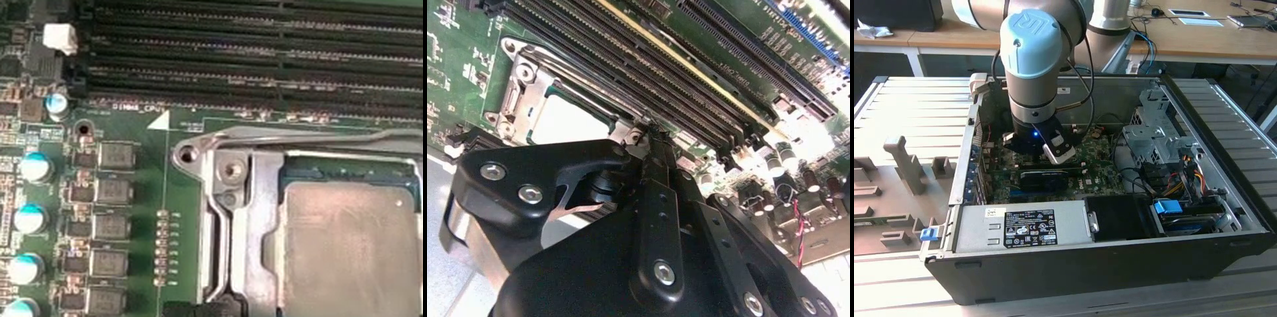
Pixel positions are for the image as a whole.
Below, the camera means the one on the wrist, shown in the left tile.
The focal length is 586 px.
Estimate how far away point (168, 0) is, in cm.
18.9
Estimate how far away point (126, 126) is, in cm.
17.9
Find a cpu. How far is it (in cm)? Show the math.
Location: (348, 253)
Edges: (275, 261), (420, 261)
Size in the image = 420 − 275 = 145 px
Physical size ≈ 4.1 cm
Depth = focal length × physical size / size in the image = 586 × 4.1 / 145 = 16.6 cm
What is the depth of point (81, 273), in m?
0.167
